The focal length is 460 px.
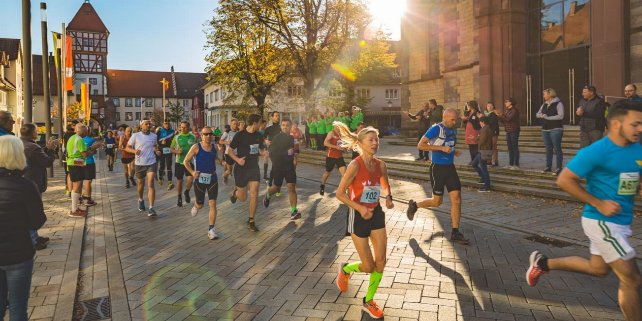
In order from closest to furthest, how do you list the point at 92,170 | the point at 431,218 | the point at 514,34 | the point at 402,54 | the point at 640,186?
the point at 640,186 < the point at 431,218 < the point at 92,170 < the point at 514,34 < the point at 402,54

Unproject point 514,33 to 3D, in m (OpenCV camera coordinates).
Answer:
(8.43, -5.55, 19.86)

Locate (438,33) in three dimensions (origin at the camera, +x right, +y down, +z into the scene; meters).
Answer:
(6.84, -7.38, 26.41)

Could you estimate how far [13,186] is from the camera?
10.8 ft

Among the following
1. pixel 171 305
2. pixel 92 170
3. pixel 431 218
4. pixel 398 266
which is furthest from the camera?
pixel 92 170

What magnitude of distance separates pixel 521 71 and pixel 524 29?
70.6 inches

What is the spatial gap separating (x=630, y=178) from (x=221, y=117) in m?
67.3

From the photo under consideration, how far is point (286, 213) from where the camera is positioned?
8.91 m

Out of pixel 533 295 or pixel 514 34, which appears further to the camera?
pixel 514 34

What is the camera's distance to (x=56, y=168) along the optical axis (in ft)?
69.9

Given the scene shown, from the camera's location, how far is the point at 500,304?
418 cm

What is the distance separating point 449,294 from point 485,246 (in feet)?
6.65

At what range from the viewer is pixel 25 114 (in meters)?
10.3

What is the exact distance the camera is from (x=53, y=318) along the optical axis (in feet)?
13.5

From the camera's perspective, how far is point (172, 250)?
6.39 meters

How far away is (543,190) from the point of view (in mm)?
9836

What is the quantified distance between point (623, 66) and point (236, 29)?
69.3 feet

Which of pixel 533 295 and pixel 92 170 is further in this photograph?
pixel 92 170

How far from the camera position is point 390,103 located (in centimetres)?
4791

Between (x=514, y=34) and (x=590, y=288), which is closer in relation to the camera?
(x=590, y=288)

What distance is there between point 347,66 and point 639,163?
25.9m

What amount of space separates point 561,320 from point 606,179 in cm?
129

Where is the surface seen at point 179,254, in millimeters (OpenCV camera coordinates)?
(-1911, 1266, 6148)
